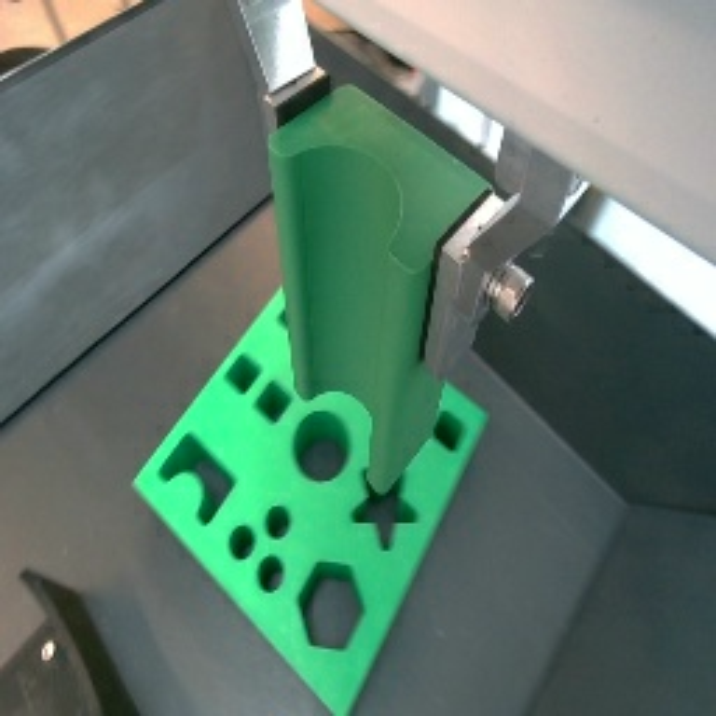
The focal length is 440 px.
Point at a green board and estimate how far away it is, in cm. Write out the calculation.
Pixel: (236, 482)
Edges: (170, 433), (418, 563)
Size in the image = √((418 − 170)² + (563 − 433)²) = 280 px
Physical size ≈ 23.6 cm
Distance from the camera = focal length × physical size ÷ size in the image = 440 × 23.6 ÷ 280 = 37.1 cm
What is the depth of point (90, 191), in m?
0.478
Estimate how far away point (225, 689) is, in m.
0.363
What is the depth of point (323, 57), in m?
0.489
